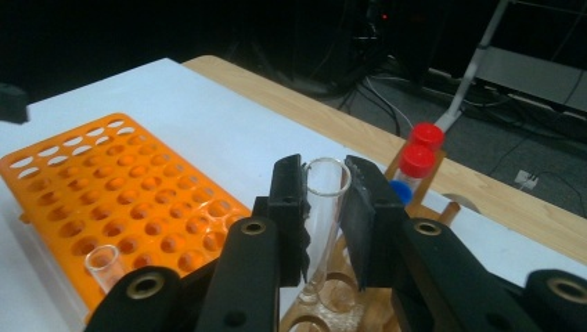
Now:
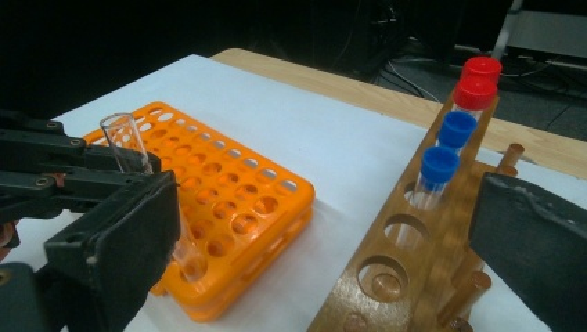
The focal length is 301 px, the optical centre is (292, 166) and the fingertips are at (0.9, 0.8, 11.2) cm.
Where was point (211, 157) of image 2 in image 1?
[166, 182]
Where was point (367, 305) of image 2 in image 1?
out of view
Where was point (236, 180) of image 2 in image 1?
[188, 210]
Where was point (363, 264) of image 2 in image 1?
[292, 324]
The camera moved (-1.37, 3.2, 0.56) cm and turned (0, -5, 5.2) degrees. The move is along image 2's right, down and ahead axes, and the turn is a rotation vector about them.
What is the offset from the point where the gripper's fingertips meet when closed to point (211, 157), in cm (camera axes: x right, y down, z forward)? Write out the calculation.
In image 1: (166, 182)
Lens distortion: small
With the camera's turn undone = (166, 182) rotated by (0, 5, -5.2) degrees = (198, 191)
Disparity in y = 191 - 157 = 34 px
Pixels from centre = 191 - 166 = 25 px
Depth = (focal length * move down - pixels from centre * move ahead) / disparity = (301 * 3.2 - 25 * 0.56) / 34 = (963.2 - 14) / 34 = 949.2 / 34 = 27.9 cm
Right of the camera = (x - centre x) * depth / focal length = (211 - 292) * 27.9 / 301 = -7.5 cm
Down from the camera = (y - centre y) * depth / focal length = (157 - 166) * 27.9 / 301 = -0.8 cm
Offset = (right, down, depth) - fingertips = (-7.5, -0.8, 27.9) - (0.9, 0.8, 11.2) = (-8.4, -1.6, 16.7) cm
If I closed now, would that point be between the fingertips? no
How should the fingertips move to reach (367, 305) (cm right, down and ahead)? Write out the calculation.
In image 1: out of view, so can't triangulate
Estimated depth ~ 13.1 cm
Right of the camera = (x - centre x) * depth / focal length = (367 - 292) * 13.1 / 301 = 3.3 cm
Down from the camera = (y - centre y) * depth / focal length = (305 - 166) * 13.1 / 301 = 6.0 cm
Offset = (right, down, depth) - fingertips = (3.3, 6.0, 13.1) - (0.9, 0.8, 11.2) = (2.4, 5.2, 1.9) cm
If I closed now, would that point be between the fingertips? no
